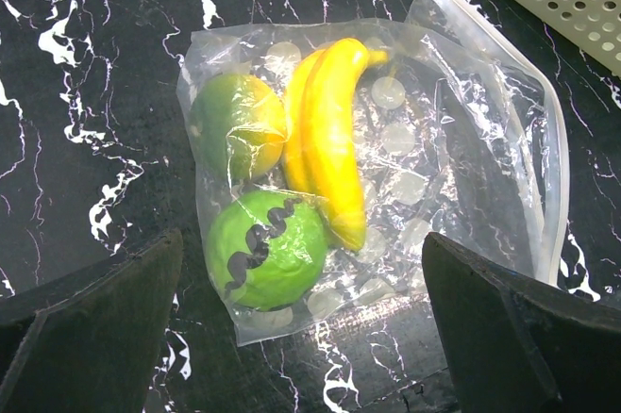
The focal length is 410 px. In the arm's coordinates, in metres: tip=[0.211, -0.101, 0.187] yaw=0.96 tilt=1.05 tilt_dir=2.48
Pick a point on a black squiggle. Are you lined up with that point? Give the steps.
Black squiggle: pixel (243, 261)
Going straight down, the gripper lands at: (286, 247)
Error right in the image ≈ -0.026 m
Error up in the image ≈ -0.008 m
Image right, in the arm's axes = (cos(yaw), sin(yaw)) = (cos(0.96), sin(0.96)) = (0.574, 0.819)
Image up, in the arm's axes = (-sin(yaw), cos(yaw)) = (-0.819, 0.574)
Move = error right × image right + error up × image up = -0.026 × (0.574, 0.819) + (-0.008) × (-0.819, 0.574) = (-0.008, -0.026) m
New position = tip + move = (0.211, -0.101) + (-0.008, -0.026) = (0.203, -0.127) m
Length of the move = √((-0.008)² + (-0.026)²) = 0.027 m
Lined up (within 0.02 m)? 0.027 ≥ 0.02, so no
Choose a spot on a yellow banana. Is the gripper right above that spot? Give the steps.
Yellow banana: pixel (345, 58)
Going straight down, the gripper lands at: (286, 247)
Error right in the image ≈ 0.041 m
Error up in the image ≈ 0.131 m
Image right, in the arm's axes = (cos(yaw), sin(yaw)) = (cos(0.96), sin(0.96)) = (0.574, 0.819)
Image up, in the arm's axes = (-sin(yaw), cos(yaw)) = (-0.819, 0.574)
Move = error right × image right + error up × image up = 0.041 × (0.574, 0.819) + 0.131 × (-0.819, 0.574) = (-0.084, 0.109) m
New position = tip + move = (0.211, -0.101) + (-0.084, 0.109) = (0.127, 0.008) m
Length of the move = √((-0.084)² + 0.109²) = 0.138 m
Lined up (within 0.02 m)? 0.138 ≥ 0.02, so no
